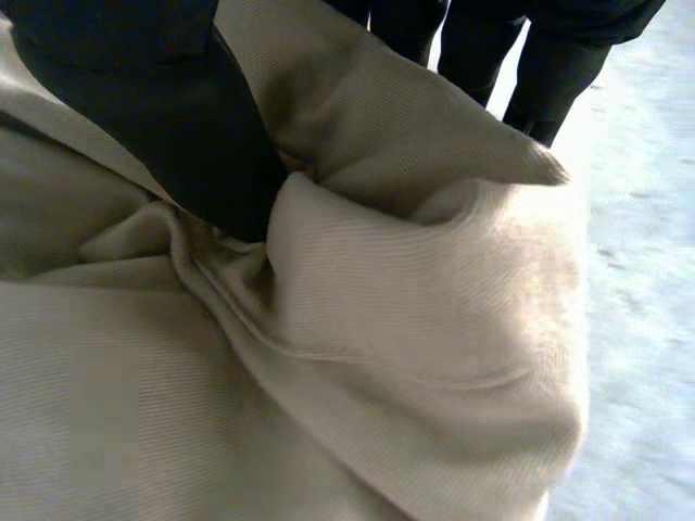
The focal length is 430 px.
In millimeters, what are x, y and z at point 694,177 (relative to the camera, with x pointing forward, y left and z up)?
(684, -566, 128)

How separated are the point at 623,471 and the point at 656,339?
183mm

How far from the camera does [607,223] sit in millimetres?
630

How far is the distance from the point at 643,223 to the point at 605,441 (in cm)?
33.0

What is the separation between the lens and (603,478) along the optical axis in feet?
1.634

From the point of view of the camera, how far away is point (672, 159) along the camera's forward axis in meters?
0.693

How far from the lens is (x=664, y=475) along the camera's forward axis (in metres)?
0.508

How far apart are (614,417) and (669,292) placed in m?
0.209

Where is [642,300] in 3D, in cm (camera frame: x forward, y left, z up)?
(59.0, -41.6, -6.0)

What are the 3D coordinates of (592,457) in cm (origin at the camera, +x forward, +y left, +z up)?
(50.5, -29.6, -23.9)

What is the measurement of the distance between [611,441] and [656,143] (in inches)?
19.29

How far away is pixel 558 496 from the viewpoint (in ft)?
1.589

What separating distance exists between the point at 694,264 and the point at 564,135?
269 mm

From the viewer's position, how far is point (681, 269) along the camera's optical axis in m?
0.616

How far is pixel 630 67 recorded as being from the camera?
75.8 centimetres

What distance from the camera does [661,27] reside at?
81.0 cm

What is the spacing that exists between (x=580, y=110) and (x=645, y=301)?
0.327 meters

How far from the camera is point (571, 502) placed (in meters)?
0.484
